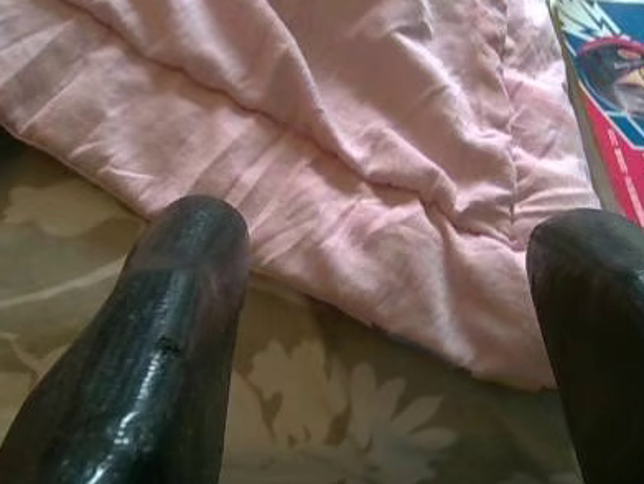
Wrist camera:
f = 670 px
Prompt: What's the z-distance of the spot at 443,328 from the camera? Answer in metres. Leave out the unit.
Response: 0.221

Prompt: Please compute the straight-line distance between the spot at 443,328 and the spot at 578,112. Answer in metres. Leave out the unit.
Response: 0.118

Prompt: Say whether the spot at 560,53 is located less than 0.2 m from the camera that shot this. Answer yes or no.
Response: no

